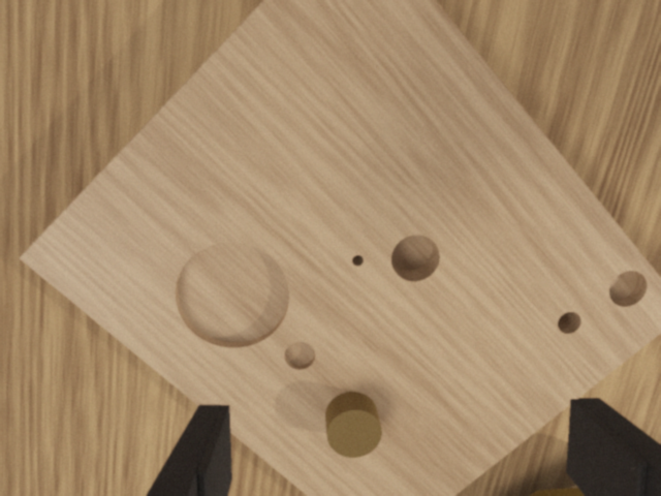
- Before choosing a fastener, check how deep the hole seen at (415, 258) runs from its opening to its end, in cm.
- Roughly 1.4 centimeters.
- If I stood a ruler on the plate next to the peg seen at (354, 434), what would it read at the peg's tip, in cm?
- Roughly 1.4 centimeters.
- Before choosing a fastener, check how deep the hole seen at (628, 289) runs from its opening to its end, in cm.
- Roughly 0.7 centimeters.
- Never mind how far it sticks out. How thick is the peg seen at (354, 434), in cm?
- Roughly 2.3 centimeters.
